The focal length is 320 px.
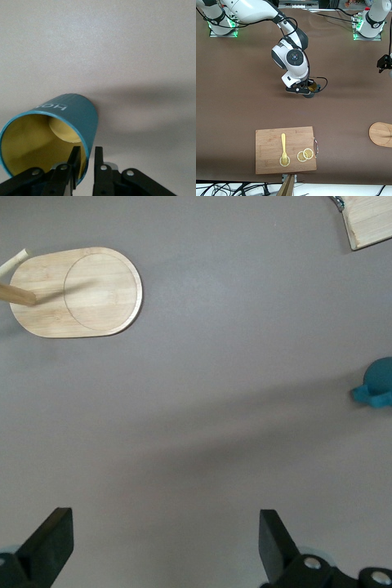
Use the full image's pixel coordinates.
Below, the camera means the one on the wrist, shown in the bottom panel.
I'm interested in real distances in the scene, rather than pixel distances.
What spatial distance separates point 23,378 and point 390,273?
61.9 centimetres

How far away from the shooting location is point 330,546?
22.44 inches

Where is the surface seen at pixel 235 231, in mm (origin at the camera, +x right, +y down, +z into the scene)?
(59, -247, 490)

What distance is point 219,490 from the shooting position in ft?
1.831

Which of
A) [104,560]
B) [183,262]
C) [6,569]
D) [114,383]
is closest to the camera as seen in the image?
[6,569]

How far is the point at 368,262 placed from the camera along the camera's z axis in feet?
1.618

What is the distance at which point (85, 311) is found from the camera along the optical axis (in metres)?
0.508

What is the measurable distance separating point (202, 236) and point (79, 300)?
22.0cm

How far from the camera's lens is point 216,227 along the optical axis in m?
0.489

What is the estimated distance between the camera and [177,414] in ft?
1.765

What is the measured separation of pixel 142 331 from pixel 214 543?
40.0 centimetres

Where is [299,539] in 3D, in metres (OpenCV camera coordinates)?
(0.187, 0.266, 0.569)

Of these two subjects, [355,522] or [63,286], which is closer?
[63,286]

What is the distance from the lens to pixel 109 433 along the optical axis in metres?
0.546

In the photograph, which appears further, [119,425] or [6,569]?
[119,425]

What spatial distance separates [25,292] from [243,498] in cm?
49.2

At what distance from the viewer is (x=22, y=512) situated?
1.883 ft
